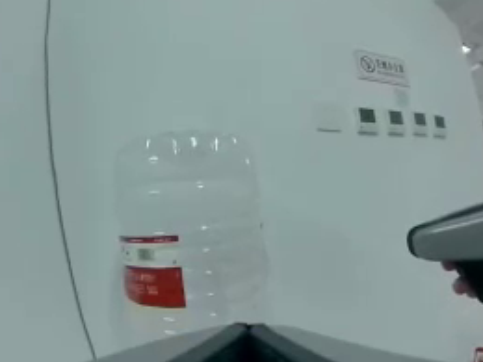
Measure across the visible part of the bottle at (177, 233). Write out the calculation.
Actual size ≈ 21.2 cm
Edge pixels: (119, 237), (260, 228)
Size in pixels = √((260 - 119)² + (237 - 228)²) = 141 px
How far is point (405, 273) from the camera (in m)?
0.866
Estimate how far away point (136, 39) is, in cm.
69.2
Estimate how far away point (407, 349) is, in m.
0.852
